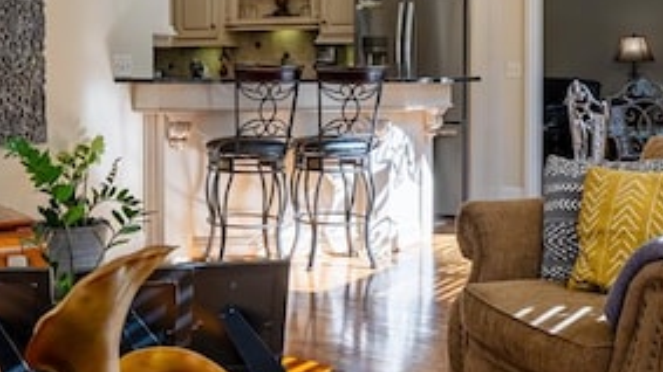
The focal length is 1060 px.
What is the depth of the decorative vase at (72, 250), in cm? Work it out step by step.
Edges: (44, 250), (108, 250)
True size ~ 20.7 cm
Size in the image = 108 - 44 = 64 px
Depth = focal length * true size / size in the image = 1060 * 20.7 / 64 = 342.8 cm
